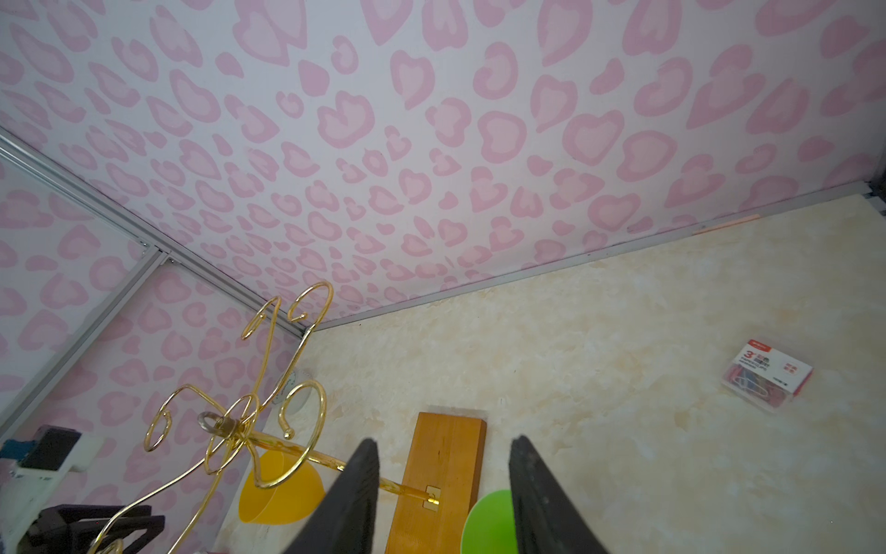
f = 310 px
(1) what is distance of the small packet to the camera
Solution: Approx. 31.3 cm
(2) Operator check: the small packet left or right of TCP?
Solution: Right
